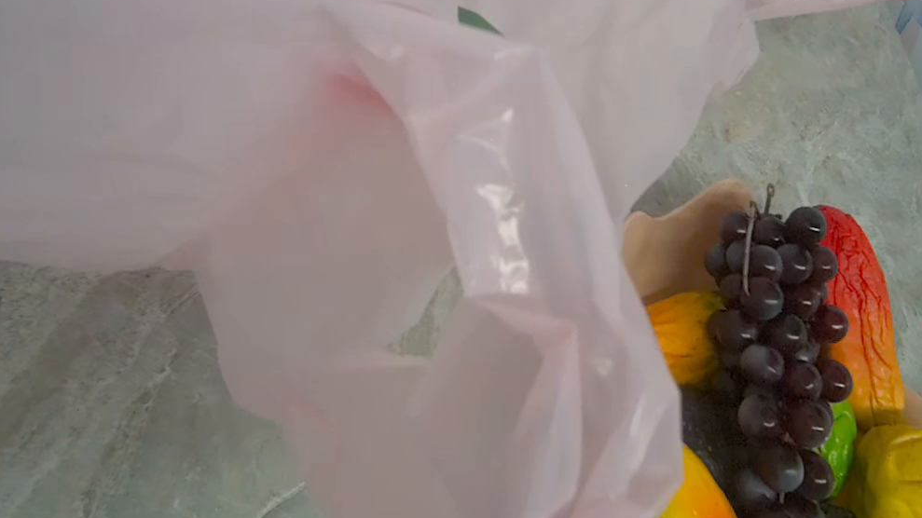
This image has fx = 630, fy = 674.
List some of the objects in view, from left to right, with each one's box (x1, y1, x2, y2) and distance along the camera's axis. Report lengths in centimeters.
yellow fruit: [647, 292, 722, 386]; 31.5 cm
green fruit: [819, 402, 858, 498]; 32.0 cm
red fruit: [819, 206, 905, 431]; 35.0 cm

